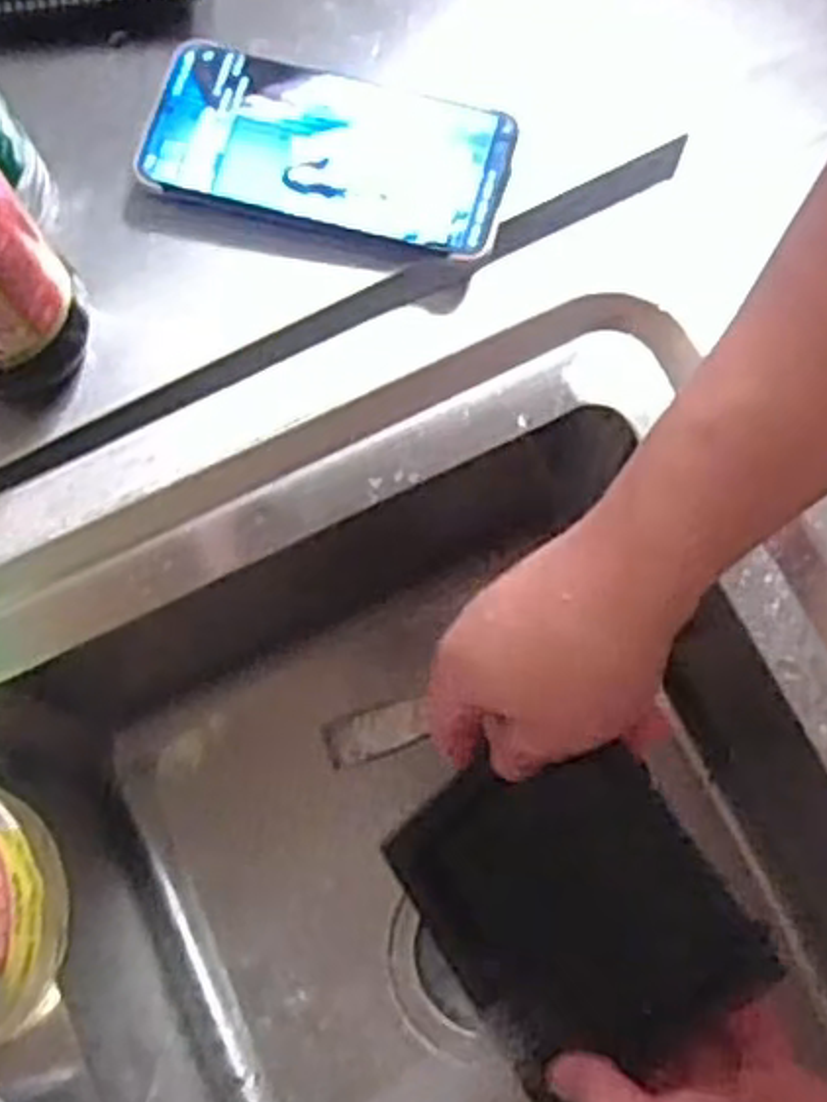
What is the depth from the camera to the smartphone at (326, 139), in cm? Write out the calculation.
Opposite edges: (148, 117), (503, 200)
Real size across the view ~ 16.4 cm
Size in the image = sqrt((503 - 148)**2 + (200 - 117)**2) = 365 px
Focal length ~ 1200 px
Depth = focal length * real size / size in the image = 1200 * 16.4 / 365 = 53.9 cm
